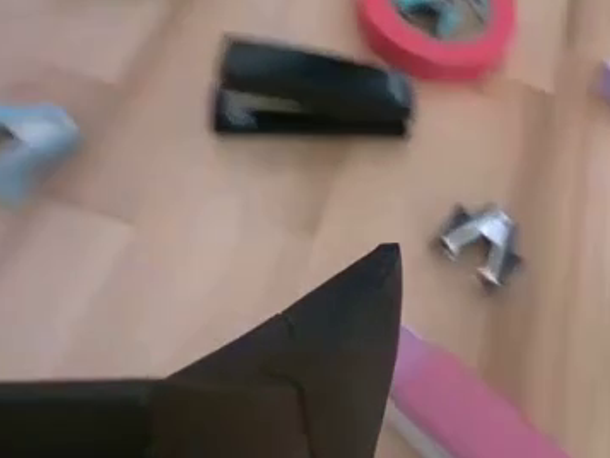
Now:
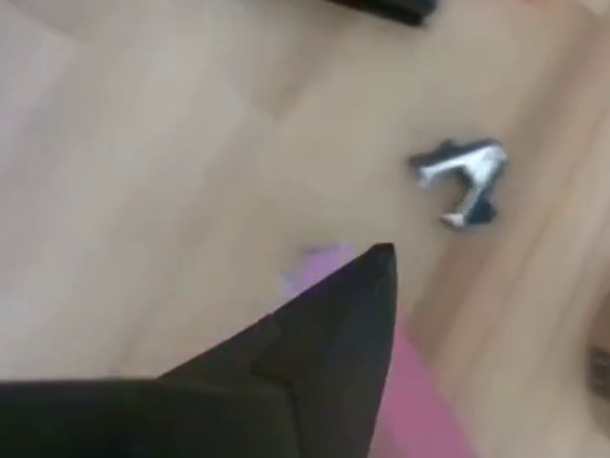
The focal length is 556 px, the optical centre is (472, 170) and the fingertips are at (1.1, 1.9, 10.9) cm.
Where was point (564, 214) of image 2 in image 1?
[587, 249]
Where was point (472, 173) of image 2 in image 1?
[491, 239]
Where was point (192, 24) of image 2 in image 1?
[221, 183]
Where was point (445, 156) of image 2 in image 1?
[460, 223]
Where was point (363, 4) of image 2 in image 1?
[353, 130]
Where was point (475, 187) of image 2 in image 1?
[497, 246]
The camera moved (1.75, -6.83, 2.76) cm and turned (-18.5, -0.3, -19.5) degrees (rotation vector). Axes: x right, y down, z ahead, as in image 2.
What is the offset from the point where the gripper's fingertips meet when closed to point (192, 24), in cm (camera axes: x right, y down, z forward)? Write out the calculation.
Match in image 1: (221, 183)
Lens distortion: small
Without the rotation = (221, 183) rotated by (18.5, 0.3, 19.5) degrees = (249, -91)
Shift in y = -91 - 24 = -115 px
Pixels from centre = -91 - 170 = -261 px
Depth = (focal length * move down - pixels from centre * move ahead) / shift = (556 * (-6.83) - (-261) * 2.76) / (-115) = (-3797.48 - (-720.36)) / (-115) = -3077.12 / (-115) = 26.8 cm
Right of the camera = (x - centre x) * depth / focal length = (192 - 472) * 26.8 / 556 = -13.5 cm
Down from the camera = (y - centre y) * depth / focal length = (24 - 170) * 26.8 / 556 = -7.0 cm
Offset = (right, down, depth) - fingertips = (-13.5, -7.0, 26.8) - (1.1, 1.9, 10.9) = (-14.6, -8.9, 15.9) cm
Between the fingers? no
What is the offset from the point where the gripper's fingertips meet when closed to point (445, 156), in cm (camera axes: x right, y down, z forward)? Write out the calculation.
Match in image 1: (460, 223)
Lens distortion: small
Without the rotation = (460, 223) rotated by (18.5, 0.3, 19.5) degrees = (476, 38)
Shift in y = 38 - 156 = -118 px
Pixels from centre = 38 - 170 = -132 px
Depth = (focal length * move down - pixels from centre * move ahead) / shift = (556 * (-6.83) - (-132) * 2.76) / (-118) = (-3797.48 - (-364.32)) / (-118) = -3433.16 / (-118) = 29.1 cm
Right of the camera = (x - centre x) * depth / focal length = (445 - 472) * 29.1 / 556 = -1.4 cm
Down from the camera = (y - centre y) * depth / focal length = (156 - 170) * 29.1 / 556 = -0.7 cm
Offset = (right, down, depth) - fingertips = (-1.4, -0.7, 29.1) - (1.1, 1.9, 10.9) = (-2.5, -2.6, 18.2) cm
Between the fingers? no
